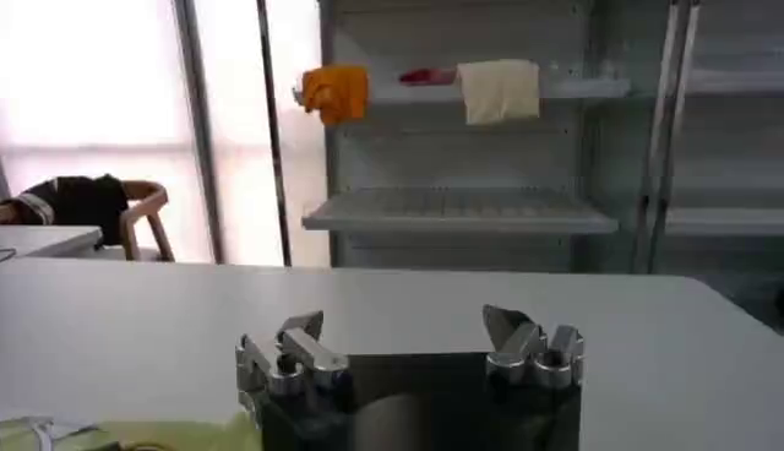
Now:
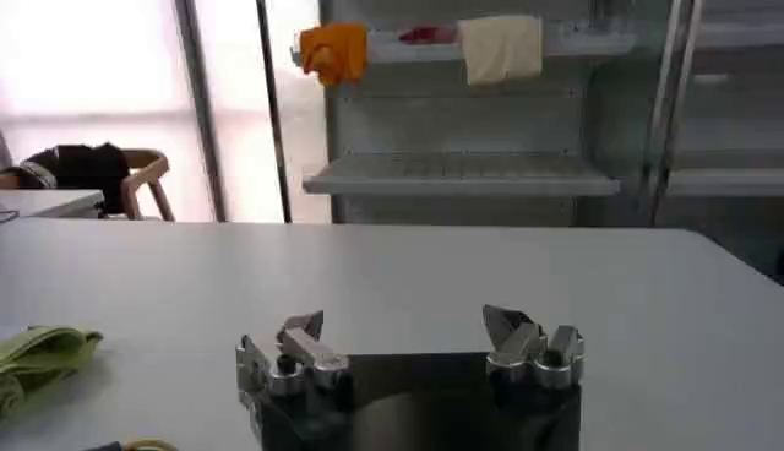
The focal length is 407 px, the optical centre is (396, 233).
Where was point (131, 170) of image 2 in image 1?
[130, 203]
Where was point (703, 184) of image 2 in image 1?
[700, 223]
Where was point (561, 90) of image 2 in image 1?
[557, 129]
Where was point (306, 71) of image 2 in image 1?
[308, 110]
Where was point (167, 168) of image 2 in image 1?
[166, 201]
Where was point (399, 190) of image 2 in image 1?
[399, 227]
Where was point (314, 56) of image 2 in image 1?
[315, 96]
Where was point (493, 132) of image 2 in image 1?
[490, 169]
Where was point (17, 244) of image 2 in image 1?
[11, 285]
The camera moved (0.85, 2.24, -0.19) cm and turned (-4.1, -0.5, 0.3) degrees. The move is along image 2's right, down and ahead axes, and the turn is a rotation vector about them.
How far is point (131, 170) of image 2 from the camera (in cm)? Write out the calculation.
In image 1: (130, 203)
Lens distortion: small
With the camera's turn undone = (130, 203) rotated by (4.1, 0.5, -0.3) degrees = (133, 175)
Shift in y = 175 - 170 = 5 px, too small to triangulate
Depth by eye ≈ 188.6 cm
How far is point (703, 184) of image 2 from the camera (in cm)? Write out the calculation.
In image 1: (700, 223)
Lens distortion: small
With the camera's turn undone = (700, 223) rotated by (4.1, 0.5, -0.3) degrees = (707, 192)
Shift in y = 192 - 184 = 8 px, too small to triangulate
Depth by eye ≈ 107.1 cm
